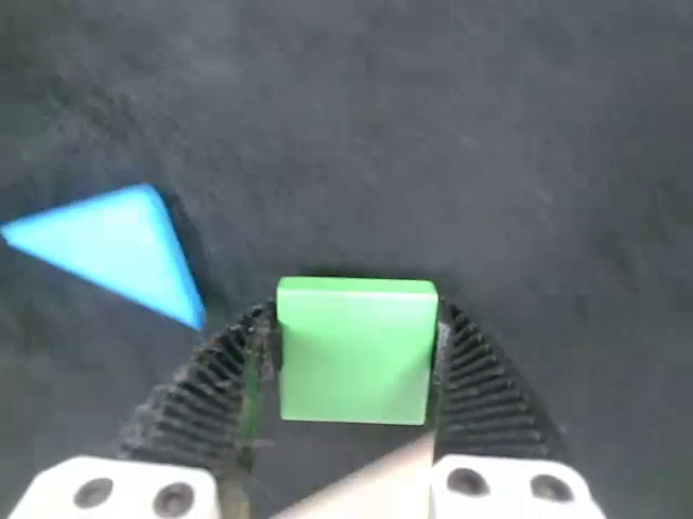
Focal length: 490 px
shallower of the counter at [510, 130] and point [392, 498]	counter at [510, 130]
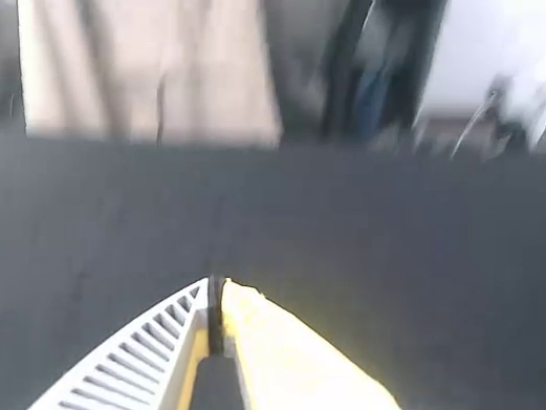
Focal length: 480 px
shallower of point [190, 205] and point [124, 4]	point [190, 205]
